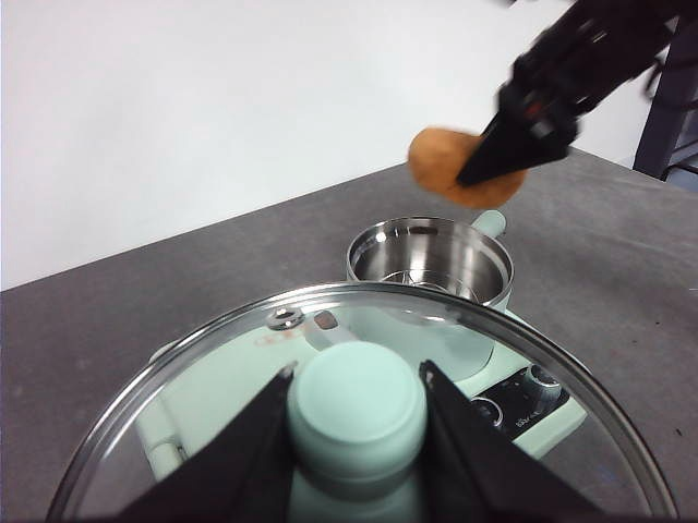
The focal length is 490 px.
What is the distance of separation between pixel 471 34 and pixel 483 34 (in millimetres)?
32

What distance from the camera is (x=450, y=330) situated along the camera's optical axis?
0.602 feet

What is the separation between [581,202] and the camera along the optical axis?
33.50 inches

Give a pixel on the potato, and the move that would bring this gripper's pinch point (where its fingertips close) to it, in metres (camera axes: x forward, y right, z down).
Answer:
(442,163), offset (0.272, 0.067, -0.108)

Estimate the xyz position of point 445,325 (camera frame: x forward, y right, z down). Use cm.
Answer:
(18.4, 3.3, 2.4)

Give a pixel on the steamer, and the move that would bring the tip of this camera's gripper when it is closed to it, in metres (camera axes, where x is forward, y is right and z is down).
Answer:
[431, 256], offset (0.407, 0.078, -0.035)

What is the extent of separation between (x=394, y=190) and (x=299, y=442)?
0.802m

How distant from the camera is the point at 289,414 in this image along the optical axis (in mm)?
99

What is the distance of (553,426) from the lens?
41.9cm

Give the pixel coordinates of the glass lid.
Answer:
(218, 376)

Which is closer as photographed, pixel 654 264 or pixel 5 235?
pixel 5 235

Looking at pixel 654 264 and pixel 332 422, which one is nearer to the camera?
pixel 332 422

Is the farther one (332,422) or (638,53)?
(638,53)

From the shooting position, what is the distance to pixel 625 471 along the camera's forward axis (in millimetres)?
136

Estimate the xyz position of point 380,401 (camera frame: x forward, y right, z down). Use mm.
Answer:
(103, 5, 29)

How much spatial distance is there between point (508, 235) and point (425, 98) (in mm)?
333

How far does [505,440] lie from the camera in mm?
84

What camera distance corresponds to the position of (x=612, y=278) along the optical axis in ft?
2.234

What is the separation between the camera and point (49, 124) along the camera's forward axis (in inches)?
23.47

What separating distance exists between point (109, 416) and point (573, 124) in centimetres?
33.9
